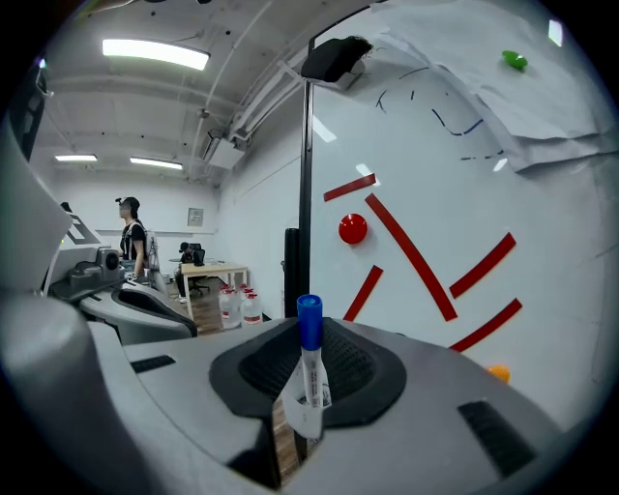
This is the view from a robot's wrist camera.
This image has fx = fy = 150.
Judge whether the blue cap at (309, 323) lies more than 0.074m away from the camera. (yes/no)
yes
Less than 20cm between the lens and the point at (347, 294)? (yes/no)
yes
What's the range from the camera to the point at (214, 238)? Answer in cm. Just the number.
392.4
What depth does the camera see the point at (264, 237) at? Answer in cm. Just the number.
203.8
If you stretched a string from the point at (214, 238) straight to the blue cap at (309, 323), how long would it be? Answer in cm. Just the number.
481.7
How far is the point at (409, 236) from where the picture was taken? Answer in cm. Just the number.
10.7
